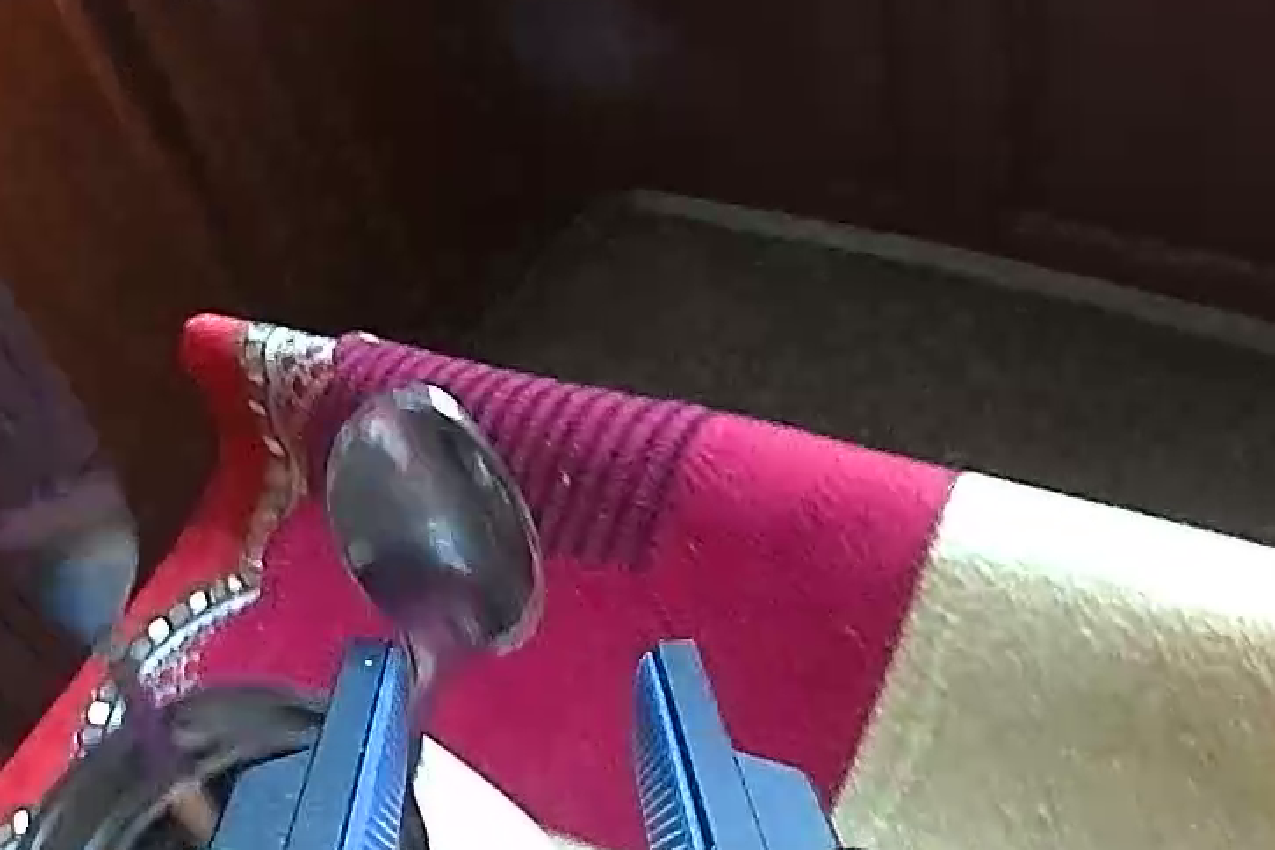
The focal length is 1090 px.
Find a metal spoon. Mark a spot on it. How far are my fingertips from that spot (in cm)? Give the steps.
Where the fingertips would meet: pixel (510, 702), depth ~ 12.9 cm
Metal spoon: pixel (438, 538), depth ~ 12.7 cm
Forward = object depth - fingertip depth = 12.7 - 12.9 = -0.2 cm
Right of the fingertips ~ -0.9 cm
Down from the fingertips ~ -2.1 cm
Total distance = sqrt(forward**2 + right**2 + down**2) = sqrt((-0.2)**2 + (-0.9)**2 + (-2.1)**2) = 2.3 cm
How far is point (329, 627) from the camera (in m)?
0.319
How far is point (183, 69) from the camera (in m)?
0.754
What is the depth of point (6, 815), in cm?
32.9
